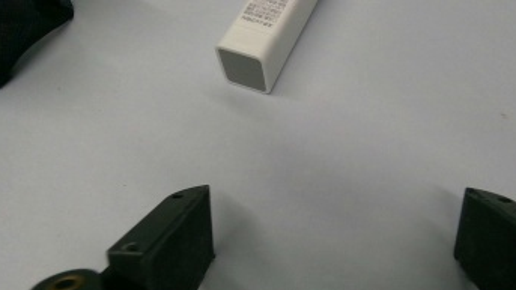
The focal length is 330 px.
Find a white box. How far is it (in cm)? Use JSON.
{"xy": [265, 38], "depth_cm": 11.4}
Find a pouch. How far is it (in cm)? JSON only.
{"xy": [14, 38], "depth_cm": 12.8}
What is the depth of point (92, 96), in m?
0.129
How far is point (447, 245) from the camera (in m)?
0.103
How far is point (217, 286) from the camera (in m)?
0.099
